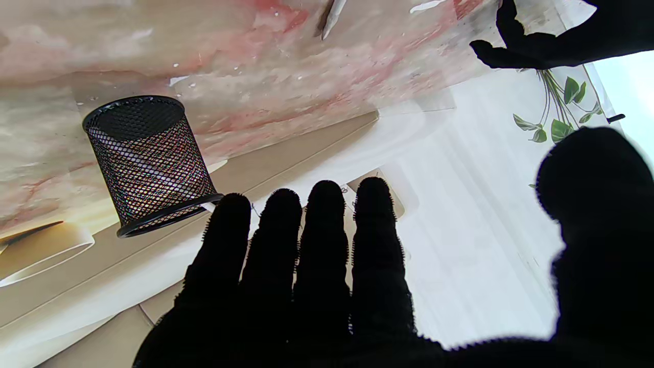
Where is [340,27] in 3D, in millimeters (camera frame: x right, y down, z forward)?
(20, -139, 248)

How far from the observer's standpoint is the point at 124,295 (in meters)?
0.425

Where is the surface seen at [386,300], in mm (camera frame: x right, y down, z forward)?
(21, 36, 86)

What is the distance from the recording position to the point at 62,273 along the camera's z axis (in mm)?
413

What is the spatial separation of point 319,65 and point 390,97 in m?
0.320

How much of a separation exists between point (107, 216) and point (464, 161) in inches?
30.70

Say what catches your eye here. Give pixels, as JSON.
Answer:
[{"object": "black mesh holder", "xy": [148, 164]}]

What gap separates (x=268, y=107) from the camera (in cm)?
36.7

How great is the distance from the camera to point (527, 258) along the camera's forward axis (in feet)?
2.280

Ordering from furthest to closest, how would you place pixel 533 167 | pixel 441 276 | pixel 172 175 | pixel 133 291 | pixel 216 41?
pixel 533 167
pixel 441 276
pixel 133 291
pixel 172 175
pixel 216 41

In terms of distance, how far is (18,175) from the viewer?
26.3 centimetres

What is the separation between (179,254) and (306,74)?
0.356 meters

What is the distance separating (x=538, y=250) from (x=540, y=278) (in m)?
0.069

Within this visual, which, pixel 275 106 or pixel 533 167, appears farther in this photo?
pixel 533 167

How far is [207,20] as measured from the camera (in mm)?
175

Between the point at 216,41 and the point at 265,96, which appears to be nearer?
the point at 216,41

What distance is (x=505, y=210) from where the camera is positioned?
0.713 m

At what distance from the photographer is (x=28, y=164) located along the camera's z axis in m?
0.253
